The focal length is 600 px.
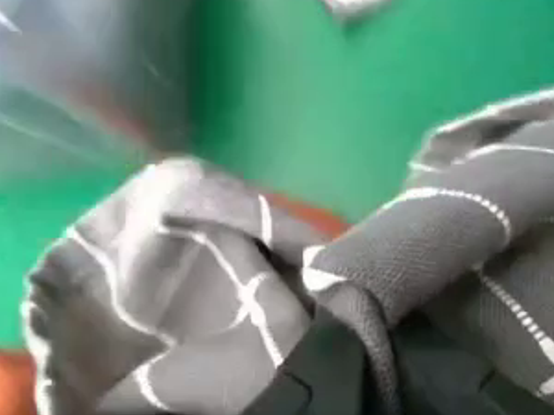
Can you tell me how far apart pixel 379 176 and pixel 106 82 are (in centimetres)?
12.2

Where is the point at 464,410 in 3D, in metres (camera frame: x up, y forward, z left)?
(-0.022, 0.062, -0.020)

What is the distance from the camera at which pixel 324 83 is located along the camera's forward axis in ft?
0.94

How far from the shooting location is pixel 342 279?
0.293 ft

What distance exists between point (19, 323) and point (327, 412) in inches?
10.74

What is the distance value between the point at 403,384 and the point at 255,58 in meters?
0.25

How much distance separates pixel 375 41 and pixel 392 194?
0.08 metres

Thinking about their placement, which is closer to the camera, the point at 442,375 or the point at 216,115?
the point at 442,375

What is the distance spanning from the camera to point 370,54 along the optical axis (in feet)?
0.93

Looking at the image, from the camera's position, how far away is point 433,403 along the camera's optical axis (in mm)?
66

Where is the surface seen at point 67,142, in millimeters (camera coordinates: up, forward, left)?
(30, 284, 97)

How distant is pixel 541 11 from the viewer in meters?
0.26

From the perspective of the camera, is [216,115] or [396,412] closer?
[396,412]

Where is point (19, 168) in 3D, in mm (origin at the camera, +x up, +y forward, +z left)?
(20, 312, 131)

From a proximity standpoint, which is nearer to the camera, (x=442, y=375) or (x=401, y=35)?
(x=442, y=375)

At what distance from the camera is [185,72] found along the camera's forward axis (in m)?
0.31

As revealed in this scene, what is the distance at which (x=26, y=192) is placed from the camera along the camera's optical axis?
0.32 meters

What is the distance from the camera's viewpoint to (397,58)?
0.28 m

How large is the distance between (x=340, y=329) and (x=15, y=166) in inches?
10.53

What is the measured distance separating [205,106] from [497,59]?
0.459ft

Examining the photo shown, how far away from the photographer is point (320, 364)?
0.245 ft
